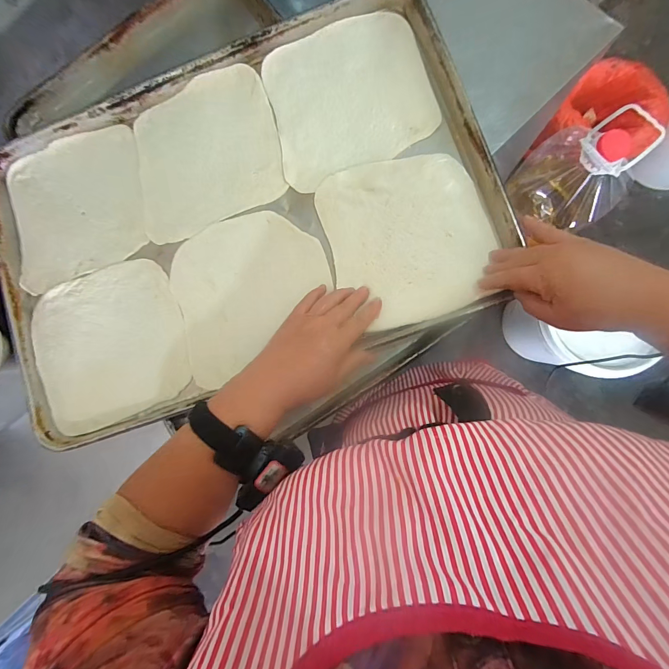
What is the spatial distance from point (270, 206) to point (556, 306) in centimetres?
32.6

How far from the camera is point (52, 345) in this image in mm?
441

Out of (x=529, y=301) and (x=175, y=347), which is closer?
(x=529, y=301)

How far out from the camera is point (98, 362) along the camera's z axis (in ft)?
1.44

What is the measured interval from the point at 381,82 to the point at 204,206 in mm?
263

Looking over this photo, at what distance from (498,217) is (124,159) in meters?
0.47

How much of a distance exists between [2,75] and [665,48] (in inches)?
80.36

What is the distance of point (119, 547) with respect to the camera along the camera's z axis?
264 mm

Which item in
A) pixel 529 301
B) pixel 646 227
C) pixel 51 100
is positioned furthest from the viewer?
pixel 646 227

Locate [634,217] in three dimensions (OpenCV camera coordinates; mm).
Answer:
(1107, -436, 1249)

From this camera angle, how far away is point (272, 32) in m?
0.40

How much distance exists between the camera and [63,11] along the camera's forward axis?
1.984ft

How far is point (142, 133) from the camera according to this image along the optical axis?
44.3cm

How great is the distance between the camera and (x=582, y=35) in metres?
0.47

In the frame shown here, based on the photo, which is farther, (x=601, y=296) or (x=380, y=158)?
(x=380, y=158)

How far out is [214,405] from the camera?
0.31m

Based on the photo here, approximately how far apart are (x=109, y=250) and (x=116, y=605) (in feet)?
1.26

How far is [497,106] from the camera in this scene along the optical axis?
494 millimetres

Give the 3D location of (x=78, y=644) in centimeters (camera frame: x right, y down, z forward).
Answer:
(-15.1, 18.2, 21.3)

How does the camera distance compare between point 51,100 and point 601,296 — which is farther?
point 51,100

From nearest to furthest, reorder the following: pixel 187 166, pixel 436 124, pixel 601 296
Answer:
pixel 601 296 → pixel 436 124 → pixel 187 166

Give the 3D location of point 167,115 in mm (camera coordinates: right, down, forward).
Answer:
(-220, -290, 439)

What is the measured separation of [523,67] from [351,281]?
430mm
